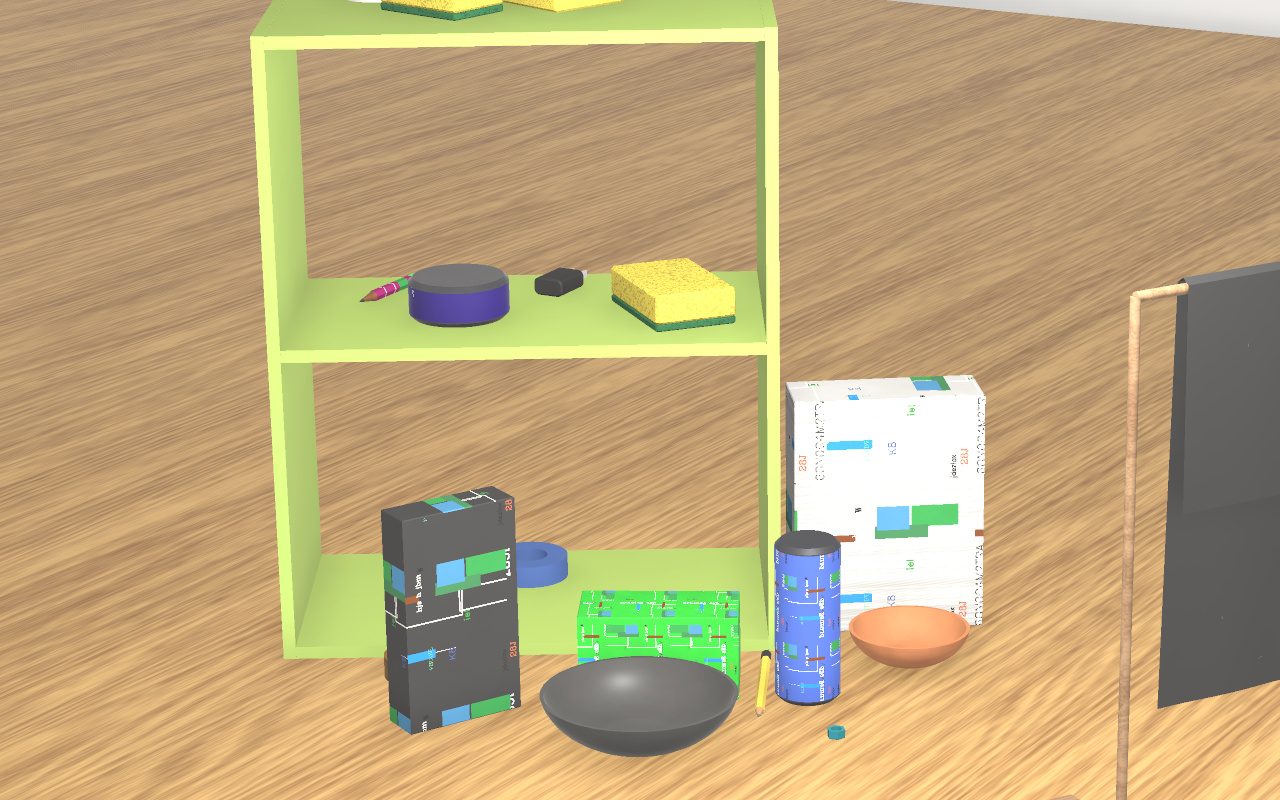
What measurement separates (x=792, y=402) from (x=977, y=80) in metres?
2.363

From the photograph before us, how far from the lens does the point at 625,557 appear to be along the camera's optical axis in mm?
2884

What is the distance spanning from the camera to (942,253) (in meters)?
3.943

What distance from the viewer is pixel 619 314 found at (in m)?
2.699

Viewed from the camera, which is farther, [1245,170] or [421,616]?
[1245,170]

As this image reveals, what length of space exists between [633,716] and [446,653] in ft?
0.516

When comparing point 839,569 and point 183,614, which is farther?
point 183,614

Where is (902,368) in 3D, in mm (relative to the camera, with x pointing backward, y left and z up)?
(-3474, -284, 34)

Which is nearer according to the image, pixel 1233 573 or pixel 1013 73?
pixel 1233 573

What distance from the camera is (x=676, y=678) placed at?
2566mm

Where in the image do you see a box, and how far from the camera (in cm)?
(451, 608), 252.2 cm

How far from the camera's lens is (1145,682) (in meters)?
2.608

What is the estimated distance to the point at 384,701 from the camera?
2.598 meters

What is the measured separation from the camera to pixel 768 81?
2.546m

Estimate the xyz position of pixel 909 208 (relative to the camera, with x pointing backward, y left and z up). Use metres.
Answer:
(-4.168, -0.350, 0.249)

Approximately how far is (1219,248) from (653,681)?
1596 mm

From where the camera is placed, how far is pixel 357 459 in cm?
320.4

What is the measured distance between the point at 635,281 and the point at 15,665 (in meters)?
0.611
